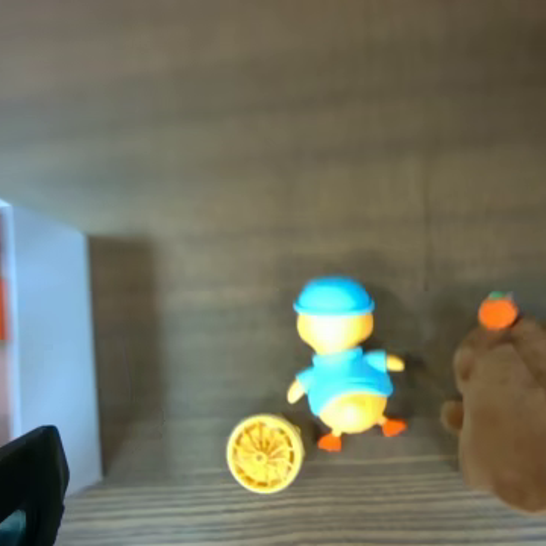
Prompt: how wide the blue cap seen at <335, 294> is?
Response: 1.0 inches

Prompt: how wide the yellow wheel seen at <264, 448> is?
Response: 2.0 inches

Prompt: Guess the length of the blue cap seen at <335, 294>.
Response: 1.7 inches

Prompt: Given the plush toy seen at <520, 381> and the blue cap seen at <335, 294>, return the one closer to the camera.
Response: the plush toy

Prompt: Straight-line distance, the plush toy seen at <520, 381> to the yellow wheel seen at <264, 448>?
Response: 6.6 inches

